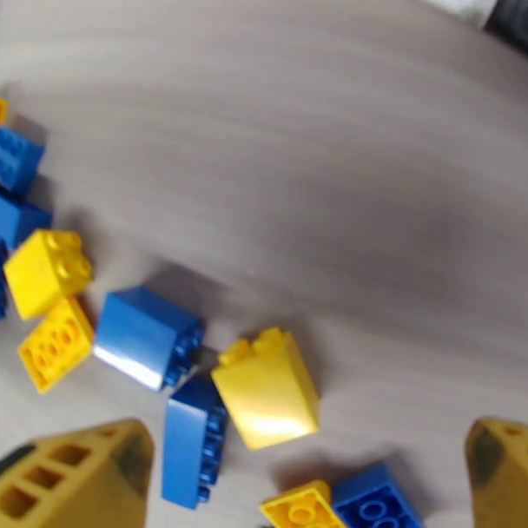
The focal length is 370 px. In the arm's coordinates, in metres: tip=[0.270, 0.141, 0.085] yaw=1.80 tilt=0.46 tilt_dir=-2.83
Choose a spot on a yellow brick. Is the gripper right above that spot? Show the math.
Yellow brick: pixel (261, 378)
Going straight down, the gripper lands at: (326, 368)
Offset right in the image ~ -0.025 m
Offset up in the image ~ 0.005 m (measured in the arm's xy plane; from this camera angle, the point appears below the landing spot)
Image right, in the arm's axes = (cos(yaw), sin(yaw)) = (cos(1.80), sin(1.80)) = (-0.227, 0.974)
Image up, in the arm's axes = (-sin(yaw), cos(yaw)) = (-0.974, -0.227)
Move = offset right * image right + offset up * image up = -0.025 * (-0.227, 0.974) + 0.005 * (-0.974, -0.227) = (0.001, -0.025) m
Target = tip + move = (0.270, 0.141) + (0.001, -0.025) = (0.271, 0.116) m
Length of the move = sqrt(0.001**2 + (-0.025)**2) = 0.025 m
Lined up (within 0.02 m)? 0.025 >= 0.02, so no
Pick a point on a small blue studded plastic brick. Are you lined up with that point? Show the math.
Small blue studded plastic brick: pixel (148, 336)
Going straight down, the gripper lands at: (326, 368)
Offset right in the image ~ -0.072 m
Offset up in the image ~ 0.020 m
Image right, in the arm's axes = (cos(yaw), sin(yaw)) = (cos(1.80), sin(1.80)) = (-0.227, 0.974)
Image up, in the arm's axes = (-sin(yaw), cos(yaw)) = (-0.974, -0.227)
Move = offset right * image right + offset up * image up = -0.072 * (-0.227, 0.974) + 0.020 * (-0.974, -0.227) = (-0.003, -0.075) m
Target = tip + move = (0.270, 0.141) + (-0.003, -0.075) = (0.267, 0.066) m
Length of the move = sqrt((-0.003)**2 + (-0.075)**2) = 0.075 m
Lined up (within 0.02 m)? 0.075 >= 0.02, so no
